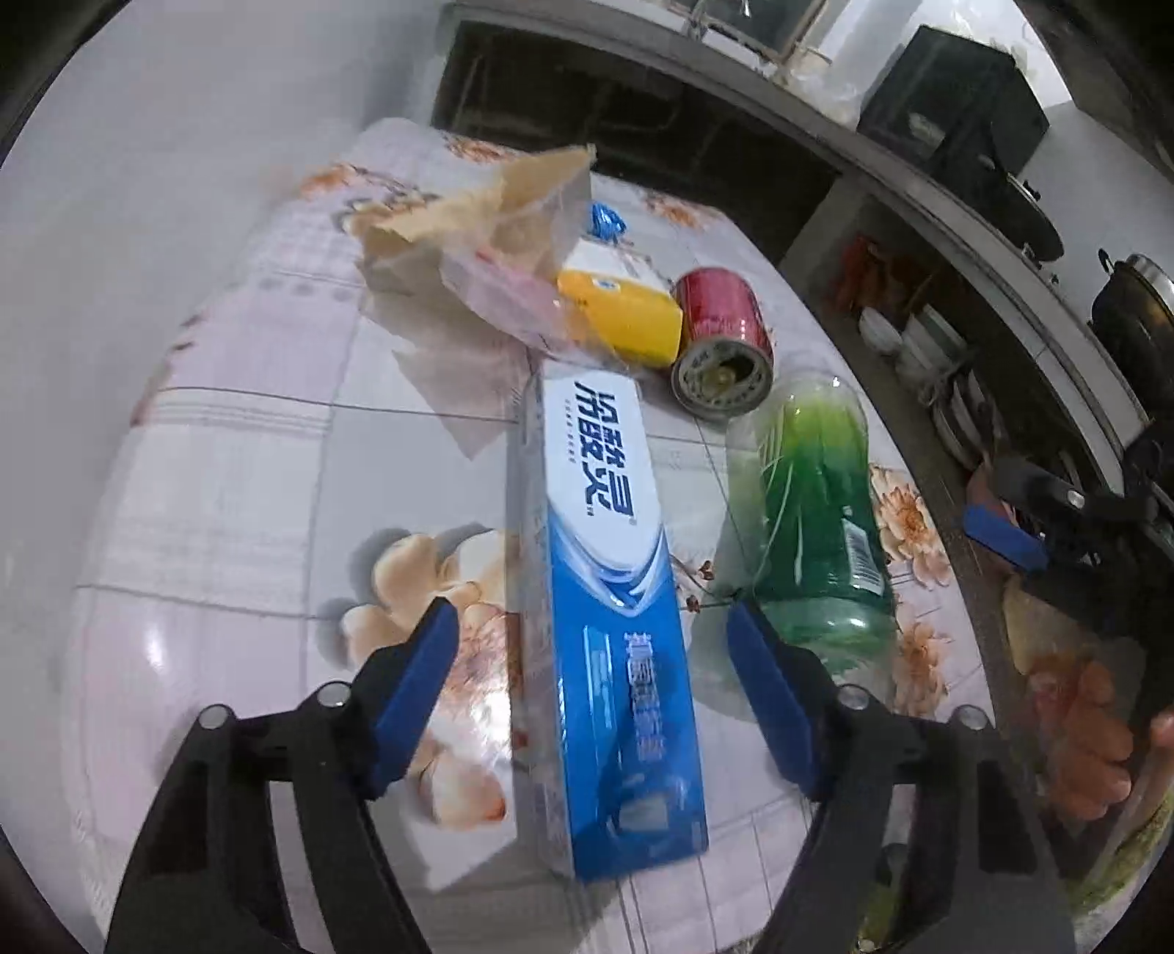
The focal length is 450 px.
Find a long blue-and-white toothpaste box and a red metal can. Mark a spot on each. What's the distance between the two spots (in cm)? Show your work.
Long blue-and-white toothpaste box: pixel (609, 700), depth ≈ 12.3 cm
Red metal can: pixel (723, 372), depth ≈ 23.8 cm
Offset in the image plane ≈ 14.6 cm
Depth offset = 23.8 - 12.3 = 11.5 cm
Total distance = √(offset in the image plane² + depth offset²) = √(14.6² + 11.5²) = 18.6 cm
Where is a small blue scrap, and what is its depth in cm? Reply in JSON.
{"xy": [609, 227], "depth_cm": 30.5}
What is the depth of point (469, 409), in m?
0.208
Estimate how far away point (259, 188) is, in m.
0.222
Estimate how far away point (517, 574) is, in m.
0.172
